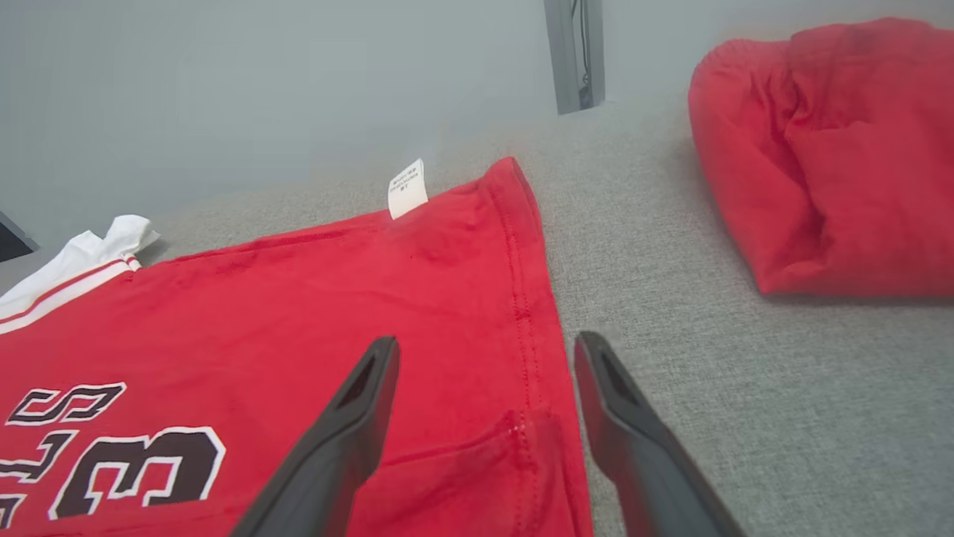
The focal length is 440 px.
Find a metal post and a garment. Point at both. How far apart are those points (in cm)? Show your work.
Metal post: pixel (563, 33), depth ~ 55.5 cm
Garment: pixel (356, 308), depth ~ 22.1 cm
Gap in the image plane ~ 39.1 cm
Depth gap = 55.5 - 22.1 = 33.4 cm
Total distance = sqrt(gap in the image plane**2 + depth gap**2) = sqrt(39.1**2 + 33.4**2) = 51.4 cm
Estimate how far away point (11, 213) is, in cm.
72.1
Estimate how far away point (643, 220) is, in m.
0.22
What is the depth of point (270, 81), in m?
0.59
